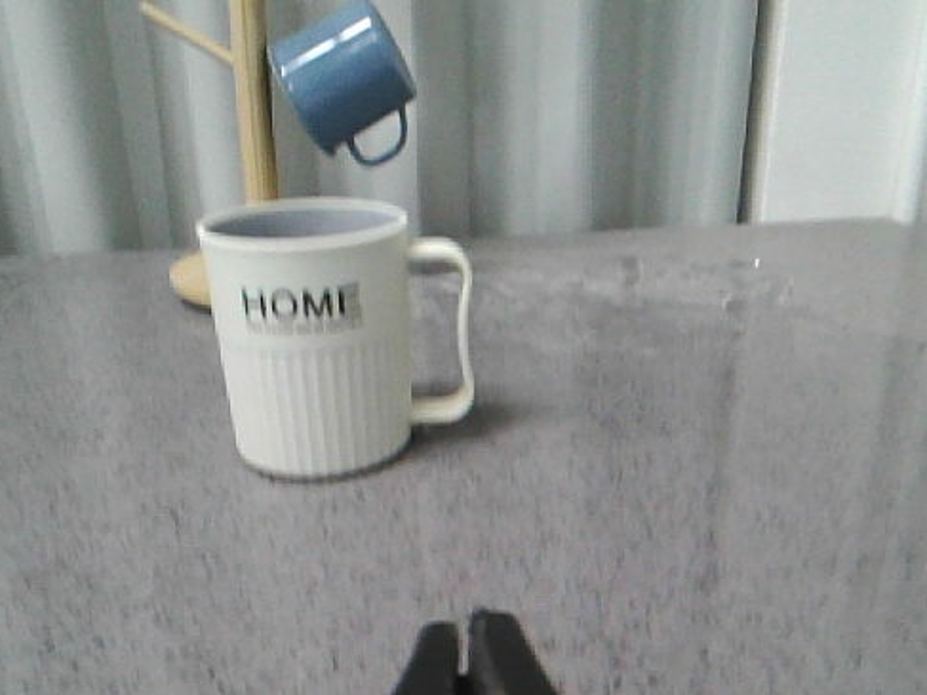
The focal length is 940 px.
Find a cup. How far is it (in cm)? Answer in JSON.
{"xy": [307, 271], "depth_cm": 34.6}
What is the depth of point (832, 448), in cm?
40.6
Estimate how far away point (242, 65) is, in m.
0.57
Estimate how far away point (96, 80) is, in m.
0.71
